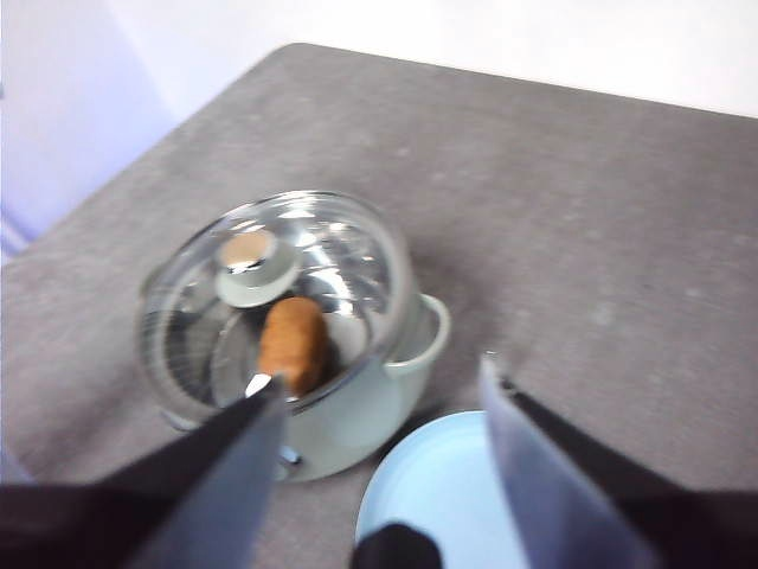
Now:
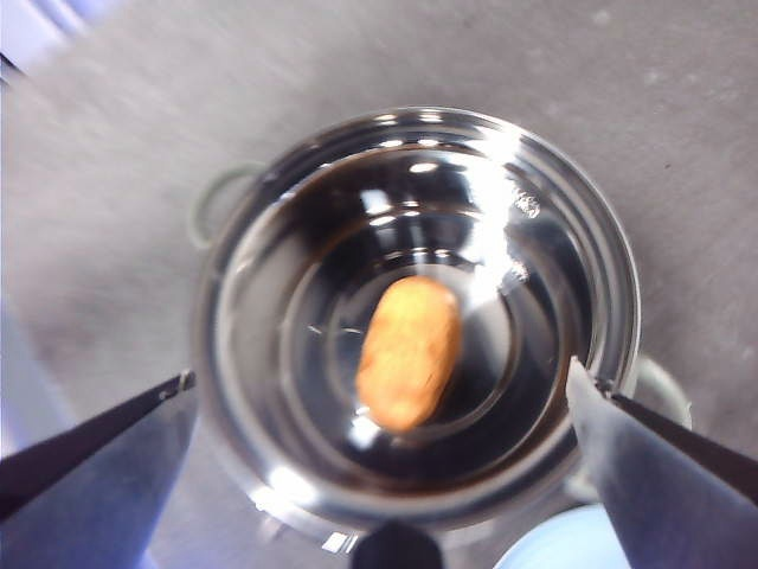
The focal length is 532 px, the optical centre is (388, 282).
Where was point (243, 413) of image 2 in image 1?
[178, 386]
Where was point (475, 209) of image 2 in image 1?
[322, 251]
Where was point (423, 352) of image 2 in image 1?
[297, 332]
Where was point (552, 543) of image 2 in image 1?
[425, 456]
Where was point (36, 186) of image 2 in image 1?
[18, 344]
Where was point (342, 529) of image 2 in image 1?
hidden
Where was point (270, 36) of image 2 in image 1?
[188, 207]
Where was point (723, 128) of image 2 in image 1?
[488, 186]
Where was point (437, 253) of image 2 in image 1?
[312, 294]
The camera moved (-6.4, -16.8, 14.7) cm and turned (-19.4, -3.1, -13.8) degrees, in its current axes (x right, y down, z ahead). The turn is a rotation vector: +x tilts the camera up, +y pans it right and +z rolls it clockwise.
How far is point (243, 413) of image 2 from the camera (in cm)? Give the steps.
Match in image 1: (178, 386)
Lens distortion: small
Without the rotation = (178, 386) rotated by (19.4, 3.1, 13.8) degrees = (212, 156)
Shift in y = 156 - 413 = -257 px
Pixels from centre = 156 - 282 = -126 px
Depth = (focal length * move down - pixels from centre * move ahead) / shift = (532 * (-16.8) - (-126) * 14.7) / (-257) = (-8937.6 - (-1852.2)) / (-257) = -7085.4 / (-257) = 27.6 cm
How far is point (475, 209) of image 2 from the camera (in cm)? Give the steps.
Match in image 1: (322, 251)
Lens distortion: small
Without the rotation = (322, 251) rotated by (19.4, 3.1, 13.8) degrees = (380, 48)
Shift in y = 48 - 209 = -161 px
Pixels from centre = 48 - 282 = -234 px
Depth = (focal length * move down - pixels from centre * move ahead) / shift = (532 * (-16.8) - (-234) * 14.7) / (-161) = (-8937.6 - (-3439.8)) / (-161) = -5497.8 / (-161) = 34.1 cm
